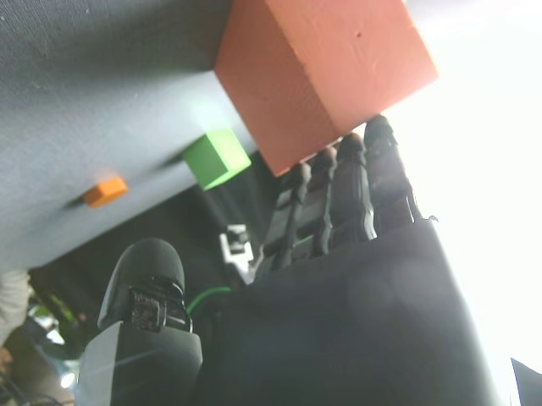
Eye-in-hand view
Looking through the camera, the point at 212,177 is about 41.1 cm away.
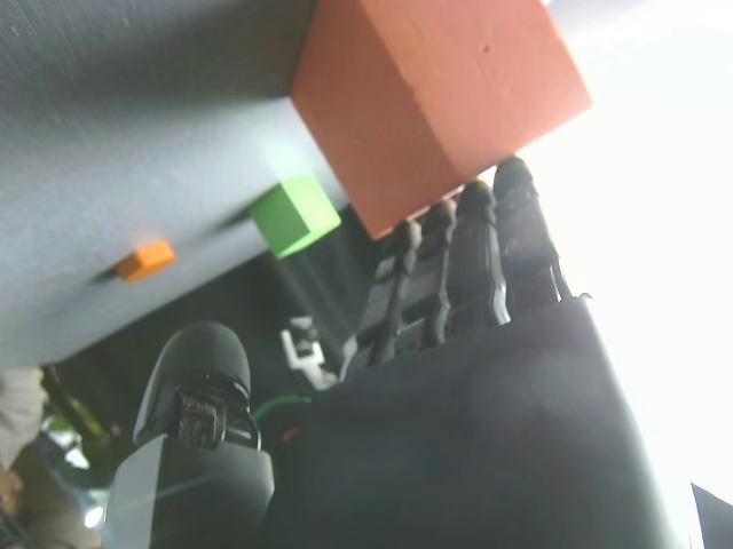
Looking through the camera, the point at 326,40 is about 17.7 cm away.
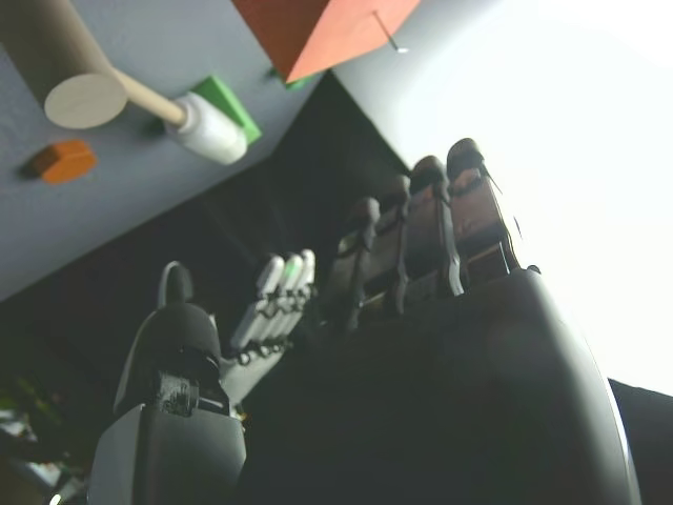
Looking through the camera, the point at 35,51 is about 15.3 cm away.
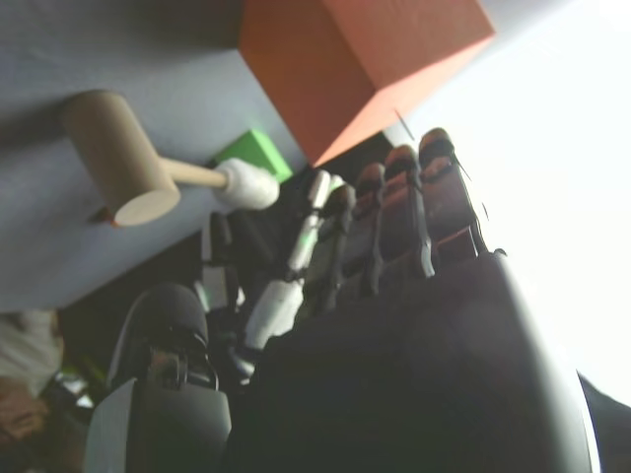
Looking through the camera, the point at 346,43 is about 15.7 cm away.
